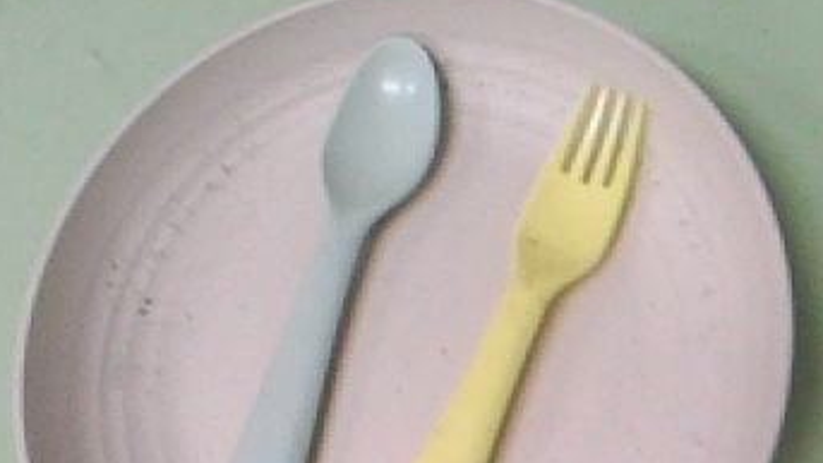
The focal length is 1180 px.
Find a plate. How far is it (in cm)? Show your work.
Pixel: (639, 445)
Edges: (22, 364), (788, 364)
Size in pixels = 788 - 22 = 766 px
Physical size ≈ 19.7 cm
Distance from the camera = focal length · physical size / size in pixels = 1180 · 19.7 / 766 = 30.3 cm
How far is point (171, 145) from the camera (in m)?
0.342
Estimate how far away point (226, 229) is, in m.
0.350
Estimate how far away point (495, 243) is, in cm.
32.8
